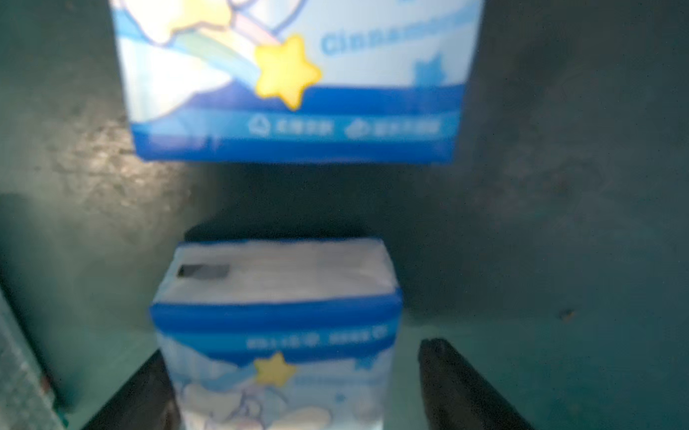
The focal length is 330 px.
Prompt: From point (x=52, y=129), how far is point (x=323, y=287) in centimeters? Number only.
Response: 6.7

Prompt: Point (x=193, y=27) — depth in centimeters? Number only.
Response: 4.2

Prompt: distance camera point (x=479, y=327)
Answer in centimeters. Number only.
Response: 11.7

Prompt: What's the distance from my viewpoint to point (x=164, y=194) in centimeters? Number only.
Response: 7.6

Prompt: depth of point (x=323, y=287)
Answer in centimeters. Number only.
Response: 7.0

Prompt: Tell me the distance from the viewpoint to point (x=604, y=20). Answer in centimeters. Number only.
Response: 7.5

